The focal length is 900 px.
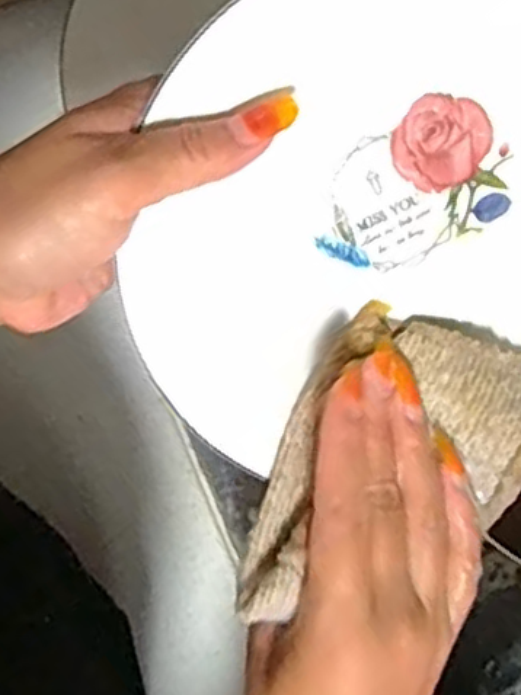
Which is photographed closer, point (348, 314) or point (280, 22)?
point (280, 22)

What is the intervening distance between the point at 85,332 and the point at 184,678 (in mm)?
162

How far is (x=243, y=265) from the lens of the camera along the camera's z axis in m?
0.32

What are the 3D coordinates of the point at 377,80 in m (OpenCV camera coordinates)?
(0.039, -0.090, 0.293)

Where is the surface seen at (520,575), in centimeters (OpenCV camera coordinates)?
(17.7, 15.3, 62.2)

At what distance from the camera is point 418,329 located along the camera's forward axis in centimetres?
33.2

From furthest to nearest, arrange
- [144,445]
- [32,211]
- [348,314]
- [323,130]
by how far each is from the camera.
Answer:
[144,445] > [348,314] > [323,130] > [32,211]

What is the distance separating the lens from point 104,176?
0.834 ft

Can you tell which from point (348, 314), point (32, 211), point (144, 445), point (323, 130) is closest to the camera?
point (32, 211)

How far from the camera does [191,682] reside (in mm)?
436

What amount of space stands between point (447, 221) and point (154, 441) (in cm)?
19.1

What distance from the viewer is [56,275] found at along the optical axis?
26.5 centimetres

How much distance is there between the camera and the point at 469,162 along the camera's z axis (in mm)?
311

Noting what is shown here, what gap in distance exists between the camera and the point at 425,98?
11.83 inches

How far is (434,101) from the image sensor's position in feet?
0.99

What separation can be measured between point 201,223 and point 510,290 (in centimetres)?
11.9

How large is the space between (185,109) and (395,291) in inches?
4.31

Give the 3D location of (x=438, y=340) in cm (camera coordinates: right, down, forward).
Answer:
(6.6, -0.2, 33.2)

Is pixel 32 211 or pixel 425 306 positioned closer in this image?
pixel 32 211

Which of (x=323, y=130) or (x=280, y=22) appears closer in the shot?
(x=280, y=22)

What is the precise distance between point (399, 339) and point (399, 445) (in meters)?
0.04

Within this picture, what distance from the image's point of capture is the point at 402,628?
309 millimetres

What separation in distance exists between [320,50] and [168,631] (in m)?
0.28
